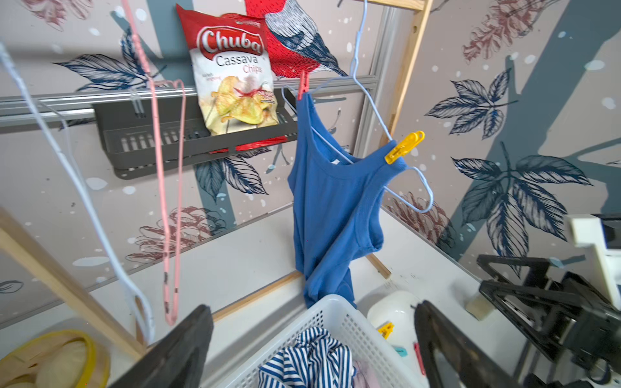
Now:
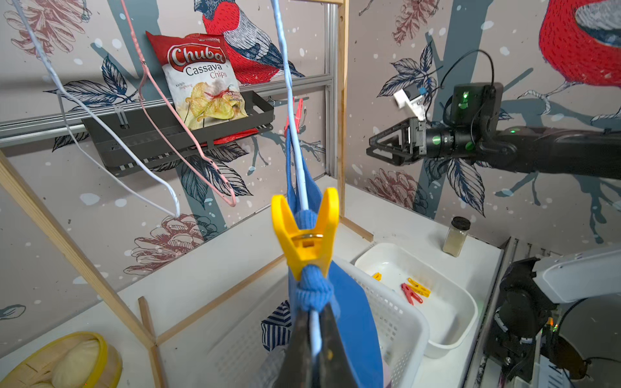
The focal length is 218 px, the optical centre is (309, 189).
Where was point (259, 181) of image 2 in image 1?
[277, 180]
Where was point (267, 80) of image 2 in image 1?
[304, 76]
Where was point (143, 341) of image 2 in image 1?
[132, 356]
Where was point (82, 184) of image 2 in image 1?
[90, 168]
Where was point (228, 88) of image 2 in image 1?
[261, 87]
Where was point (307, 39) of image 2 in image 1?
[357, 33]
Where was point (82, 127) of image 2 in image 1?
[91, 112]
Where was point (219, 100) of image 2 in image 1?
[248, 99]
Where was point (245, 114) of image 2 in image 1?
[275, 120]
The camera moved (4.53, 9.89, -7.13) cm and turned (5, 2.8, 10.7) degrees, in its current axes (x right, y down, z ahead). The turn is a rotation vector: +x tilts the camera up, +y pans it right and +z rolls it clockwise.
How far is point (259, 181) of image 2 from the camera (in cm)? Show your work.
Match in image 1: (277, 180)
Lens distortion: small
With the camera's turn undone = (277, 180) rotated by (-5, -2.8, -10.7) degrees = (267, 206)
Parallax in y = 206 − 181 = 25 px
Pixels from centre = 206 − 189 = 17 px
Depth = (focal length × move down − pixels from centre × move ahead) ÷ parallax = (218 × 9.89 − 17 × (-7.13)) ÷ 25 = (2156.02 − (-121.21)) ÷ 25 = 2277.23 ÷ 25 = 91.1 cm
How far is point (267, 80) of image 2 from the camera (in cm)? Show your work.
Match in image 1: (304, 76)
Lens distortion: small, but non-square pixels can throw off triangulation
Depth by eye ≈ 76.8 cm
